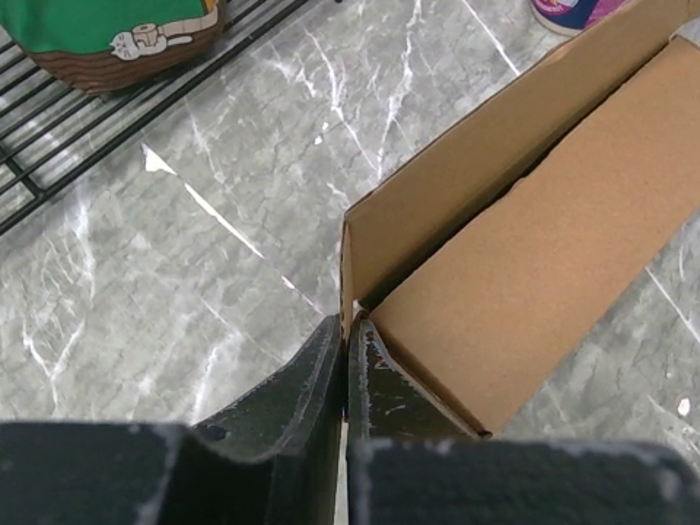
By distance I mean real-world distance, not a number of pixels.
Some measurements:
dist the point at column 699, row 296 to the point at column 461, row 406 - 18.5 cm.
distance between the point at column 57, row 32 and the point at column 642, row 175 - 26.5 cm.
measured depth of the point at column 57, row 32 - 27.4 cm.
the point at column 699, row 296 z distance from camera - 27.5 cm.
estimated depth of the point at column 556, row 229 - 18.2 cm.
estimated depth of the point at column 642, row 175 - 19.2 cm.
